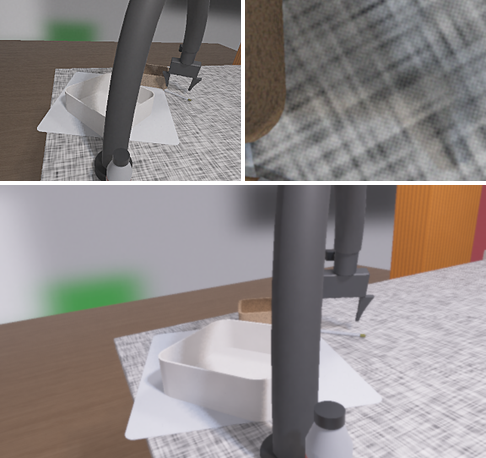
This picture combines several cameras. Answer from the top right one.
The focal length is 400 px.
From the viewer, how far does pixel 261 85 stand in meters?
0.141

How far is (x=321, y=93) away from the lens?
0.179 meters

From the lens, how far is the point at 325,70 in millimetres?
180

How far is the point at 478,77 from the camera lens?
17.8 cm

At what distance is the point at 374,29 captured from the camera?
18.2 cm

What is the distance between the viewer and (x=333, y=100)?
7.03 inches

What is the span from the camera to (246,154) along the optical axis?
0.176 m
